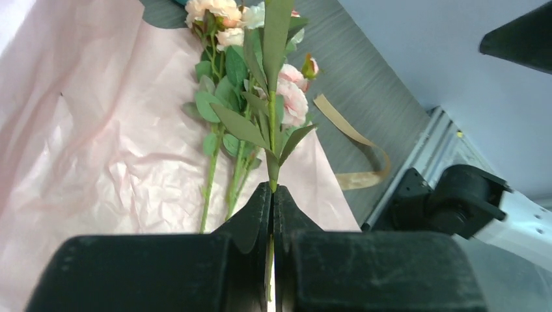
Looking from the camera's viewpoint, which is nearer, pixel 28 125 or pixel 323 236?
pixel 323 236

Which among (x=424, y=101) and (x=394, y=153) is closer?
(x=394, y=153)

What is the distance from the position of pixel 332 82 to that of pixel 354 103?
2.12 inches

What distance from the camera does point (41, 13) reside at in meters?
0.17

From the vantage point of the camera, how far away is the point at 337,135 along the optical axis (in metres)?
0.46

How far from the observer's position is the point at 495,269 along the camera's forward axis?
1.757ft

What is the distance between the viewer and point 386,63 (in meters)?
0.59

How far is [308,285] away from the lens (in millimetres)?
32

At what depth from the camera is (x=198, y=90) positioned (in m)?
0.37

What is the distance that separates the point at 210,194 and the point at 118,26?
19.6cm

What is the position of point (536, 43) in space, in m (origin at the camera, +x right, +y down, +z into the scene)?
(0.184, -0.079, 0.196)

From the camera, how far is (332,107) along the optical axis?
0.48m

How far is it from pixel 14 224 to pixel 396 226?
45.1cm

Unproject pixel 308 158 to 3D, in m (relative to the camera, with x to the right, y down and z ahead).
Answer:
(0.048, 0.002, 0.415)

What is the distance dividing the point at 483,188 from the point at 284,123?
26.0cm

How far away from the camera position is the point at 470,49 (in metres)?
0.53

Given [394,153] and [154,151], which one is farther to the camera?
[394,153]

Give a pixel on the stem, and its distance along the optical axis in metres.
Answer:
(272,130), 0.127 metres
